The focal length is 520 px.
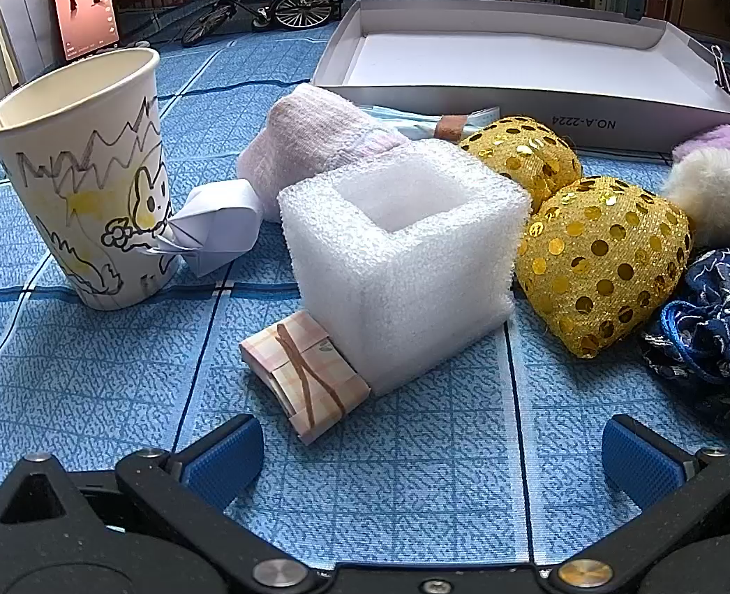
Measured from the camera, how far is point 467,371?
172 millimetres

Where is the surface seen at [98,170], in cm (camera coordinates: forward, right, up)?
(16.4, -9.6, 4.4)

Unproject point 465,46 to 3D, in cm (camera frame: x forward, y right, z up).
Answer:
(40.2, 8.0, 21.3)

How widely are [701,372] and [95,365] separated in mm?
217

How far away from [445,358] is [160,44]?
21.05 inches

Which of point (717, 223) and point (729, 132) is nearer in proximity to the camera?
point (717, 223)

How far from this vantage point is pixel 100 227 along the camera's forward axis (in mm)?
178

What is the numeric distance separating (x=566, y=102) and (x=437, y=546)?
229 mm

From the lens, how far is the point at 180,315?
0.658 feet

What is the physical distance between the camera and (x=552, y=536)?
12.7 cm

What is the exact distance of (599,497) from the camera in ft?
0.437

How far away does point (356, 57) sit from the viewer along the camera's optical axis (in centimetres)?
39.3

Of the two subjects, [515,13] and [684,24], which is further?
[684,24]

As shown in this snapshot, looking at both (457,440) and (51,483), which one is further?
(457,440)

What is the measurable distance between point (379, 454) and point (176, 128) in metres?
0.269

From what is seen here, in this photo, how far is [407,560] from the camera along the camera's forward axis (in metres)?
0.127

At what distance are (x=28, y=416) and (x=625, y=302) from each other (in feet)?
0.725

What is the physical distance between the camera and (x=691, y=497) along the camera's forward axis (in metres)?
0.069

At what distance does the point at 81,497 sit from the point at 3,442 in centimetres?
12.3

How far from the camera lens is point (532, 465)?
0.472ft

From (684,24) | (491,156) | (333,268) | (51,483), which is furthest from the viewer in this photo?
(684,24)

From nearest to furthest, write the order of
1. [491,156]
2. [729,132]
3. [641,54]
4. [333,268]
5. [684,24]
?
1. [333,268]
2. [491,156]
3. [729,132]
4. [641,54]
5. [684,24]

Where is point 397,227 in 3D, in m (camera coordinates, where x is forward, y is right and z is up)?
(0.152, 0.009, 0.020)
